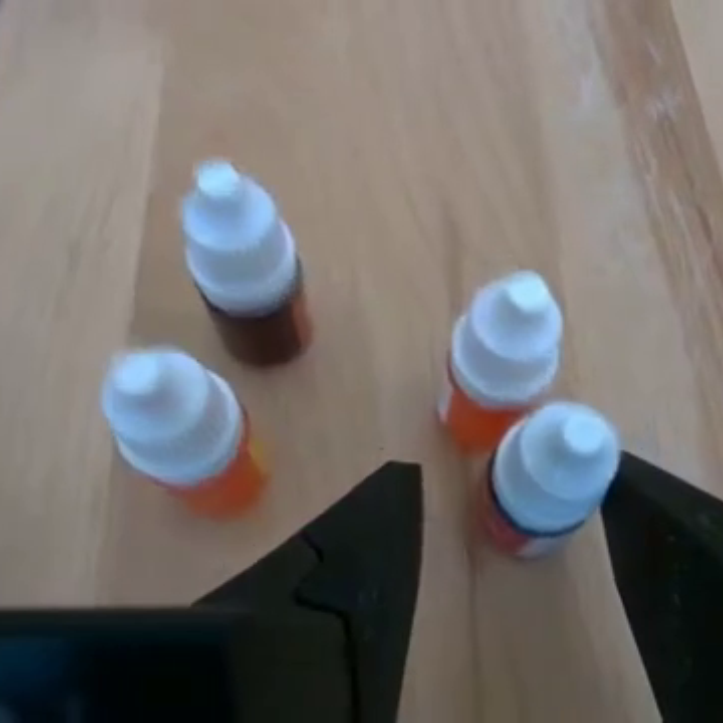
Would a robot that believes the white cap near [561, 448] is further right than the small bottle near [239, 244] in this view be mistaken? Answer: No.
Cropping away the half of the image with the small bottle near [239, 244], which half would be kept, right or left? Answer: Right.
Scanning this photo from top to bottom, which do you reach first, the white cap near [561, 448] or the small bottle near [239, 244]? Answer: The small bottle.
